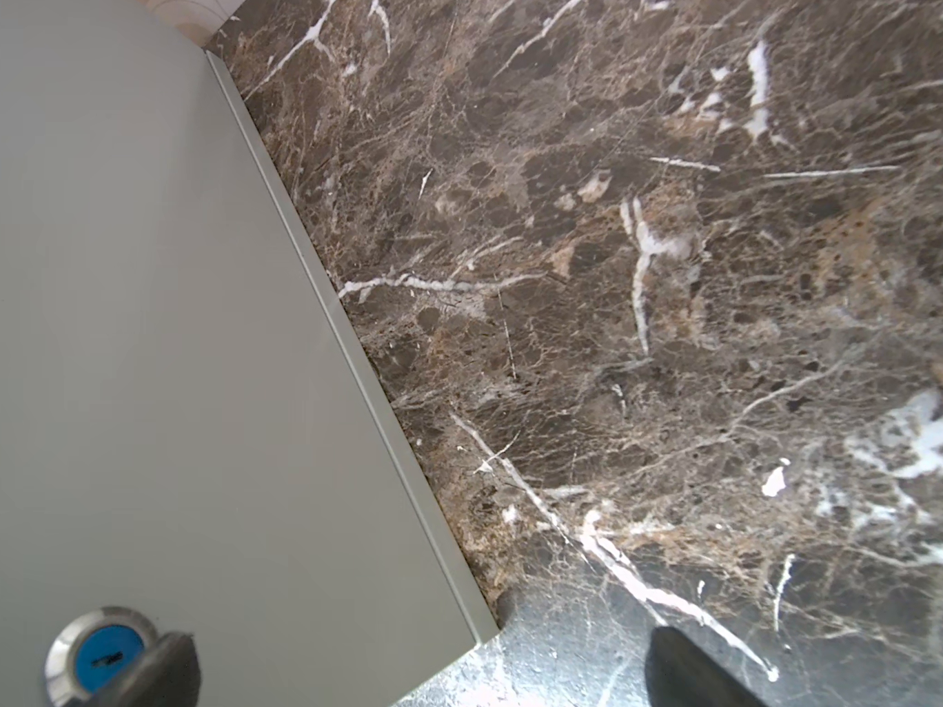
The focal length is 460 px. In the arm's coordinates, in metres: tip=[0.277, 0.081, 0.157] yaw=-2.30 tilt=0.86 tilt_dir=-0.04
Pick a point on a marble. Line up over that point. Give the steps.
Marble: at (693, 227)
Where the gripper would land: (606, 551)
Error right in the image: about 0.047 m
Error up in the image: about 0.133 m
Image right, in the arm's axes = (cos(yaw), sin(yaw)) = (cos(-2.30), sin(-2.30)) = (-0.666, -0.746)
Image up, in the arm's axes = (-sin(yaw), cos(yaw)) = (0.746, -0.666)
Move = error right * image right + error up * image up = 0.047 * (-0.666, -0.746) + 0.133 * (0.746, -0.666) = (0.068, -0.124) m
Goal = tip + move = (0.277, 0.081) + (0.068, -0.124) = (0.345, -0.043) m
Distance to move = sqrt(0.068^2 + (-0.124)^2) = 0.141 m
Lined up already (within 0.02 m)? 0.141 >= 0.02, so no
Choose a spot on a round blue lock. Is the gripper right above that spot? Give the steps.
Round blue lock: at (114, 643)
Where the gripper would land: (606, 551)
Error right in the image: about -0.081 m
Error up in the image: about -0.007 m
Image right, in the arm's axes = (cos(yaw), sin(yaw)) = (cos(-2.30), sin(-2.30)) = (-0.666, -0.746)
Image up, in the arm's axes = (-sin(yaw), cos(yaw)) = (0.746, -0.666)
Move = error right * image right + error up * image up = -0.081 * (-0.666, -0.746) + (-0.007) * (0.746, -0.666) = (0.049, 0.065) m
Goal = tip + move = (0.277, 0.081) + (0.049, 0.065) = (0.326, 0.146) m
Distance to move = sqrt(0.049^2 + 0.065^2) = 0.081 m
Lined up (within 0.02 m)? 0.081 >= 0.02, so no
